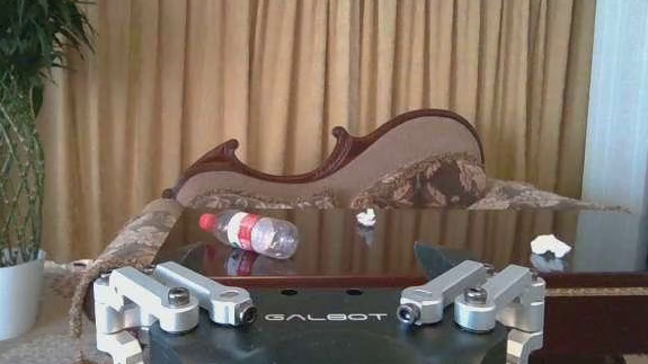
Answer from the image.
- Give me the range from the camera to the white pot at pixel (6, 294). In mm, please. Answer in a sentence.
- From where the picture was taken, the white pot at pixel (6, 294) is about 1981 mm away.
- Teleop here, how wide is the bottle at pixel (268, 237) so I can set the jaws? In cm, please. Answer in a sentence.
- For the bottle at pixel (268, 237), the width is 6.3 cm.
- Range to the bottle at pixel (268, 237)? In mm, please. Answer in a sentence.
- From the viewpoint of this photo, the bottle at pixel (268, 237) is 756 mm away.
